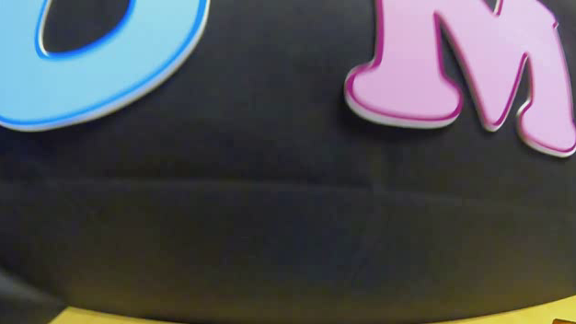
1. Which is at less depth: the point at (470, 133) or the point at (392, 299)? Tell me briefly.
Going with the point at (470, 133).
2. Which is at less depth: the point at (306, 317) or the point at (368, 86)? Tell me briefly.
Going with the point at (368, 86).
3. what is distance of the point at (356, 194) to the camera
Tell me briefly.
27.5cm, roughly.
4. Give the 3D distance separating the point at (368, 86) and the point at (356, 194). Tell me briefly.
Roughly 11.4cm in a straight line.
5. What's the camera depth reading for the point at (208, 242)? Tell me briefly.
About 27.9cm.
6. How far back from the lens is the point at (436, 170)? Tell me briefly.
27.2cm or so.
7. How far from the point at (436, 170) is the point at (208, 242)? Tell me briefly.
Estimated: 24.7cm.
